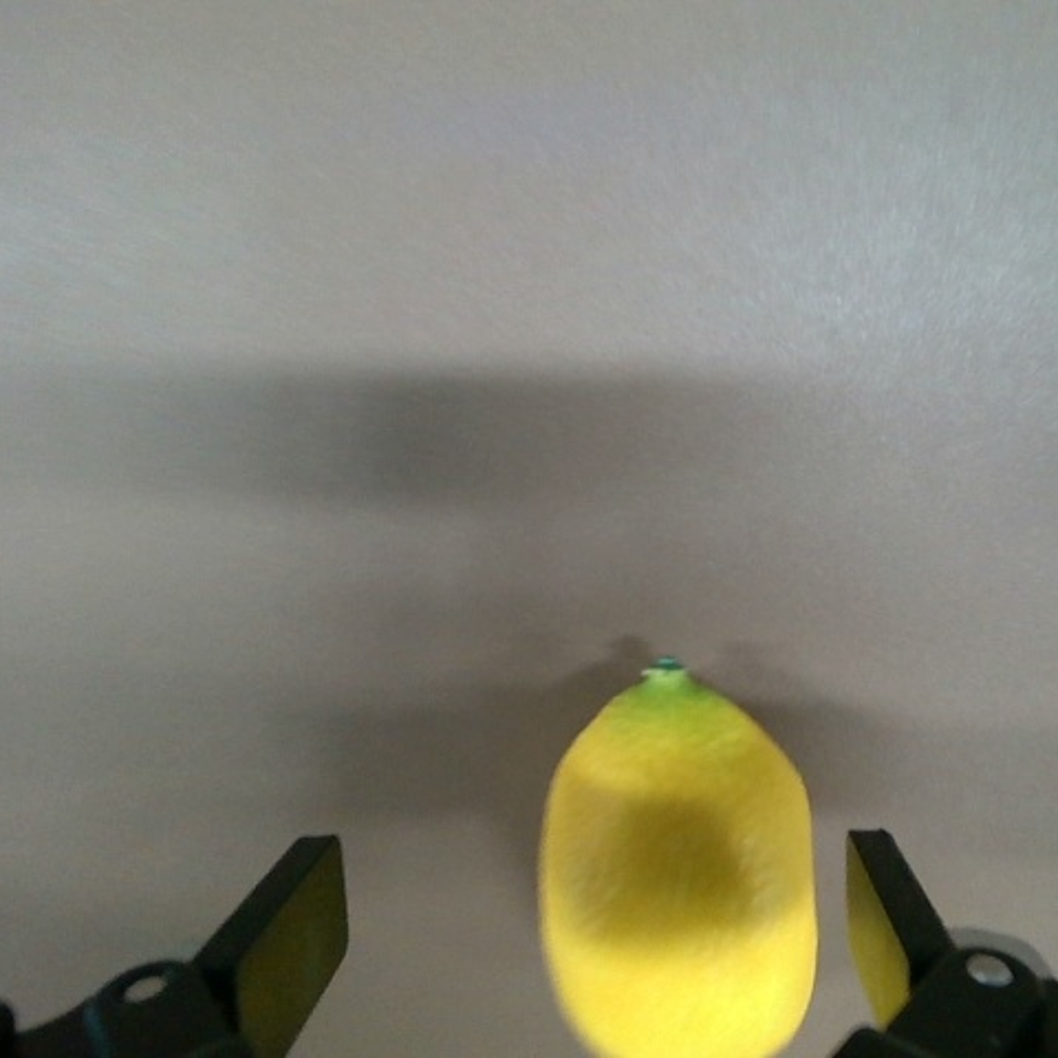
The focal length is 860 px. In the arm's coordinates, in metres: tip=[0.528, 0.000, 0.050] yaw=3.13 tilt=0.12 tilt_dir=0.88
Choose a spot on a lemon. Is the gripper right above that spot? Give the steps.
Lemon: at (679, 935)
Where the gripper would land: (597, 843)
Gap right in the picture ≈ 0.016 m
Gap up in the picture ≈ -0.012 m
Picture right, in the arm's axes = (cos(yaw), sin(yaw)) = (cos(3.13), sin(3.13)) = (-1.000, 0.012)
Picture up, in the arm's axes = (-sin(yaw), cos(yaw)) = (-0.012, -1.000)
Move = gap right · picture right + gap up · picture up = 0.016 · (-1.000, 0.012) + (-0.012) · (-0.012, -1.000) = (-0.016, 0.012) m
Target = tip + move = (0.528, 0.000) + (-0.016, 0.012) = (0.512, 0.012) m
Distance to move = √((-0.016)² + 0.012²) = 0.02000 m
Lined up (within 0.02 m)? 0.02000 ≥ 0.02, so no
